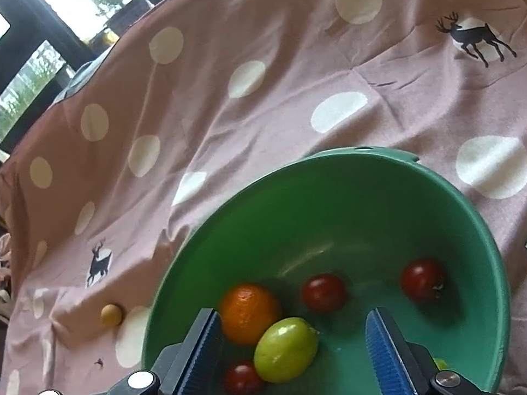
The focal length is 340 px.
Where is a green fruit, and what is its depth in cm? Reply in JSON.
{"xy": [285, 352], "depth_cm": 19.0}
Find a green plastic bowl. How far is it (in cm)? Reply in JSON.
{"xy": [363, 211], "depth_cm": 21.0}
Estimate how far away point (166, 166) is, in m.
0.45
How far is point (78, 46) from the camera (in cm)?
87.0
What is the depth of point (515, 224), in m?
0.19
